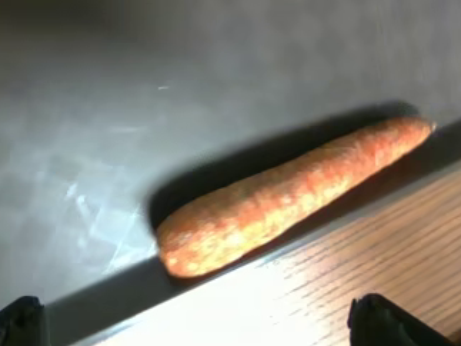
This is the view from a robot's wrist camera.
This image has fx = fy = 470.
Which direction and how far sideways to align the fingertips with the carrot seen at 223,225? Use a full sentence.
The left/right displacement of the carrot seen at 223,225 relative to the tool tip is 10mm right.

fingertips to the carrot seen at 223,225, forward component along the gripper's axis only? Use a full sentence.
The forward offset of the carrot seen at 223,225 from the gripper's fingertips along the approach axis is 67mm.

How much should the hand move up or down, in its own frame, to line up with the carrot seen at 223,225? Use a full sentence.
The up/down move of the end effector in its own frame that lines it up with the carrot seen at 223,225 is 23mm down.

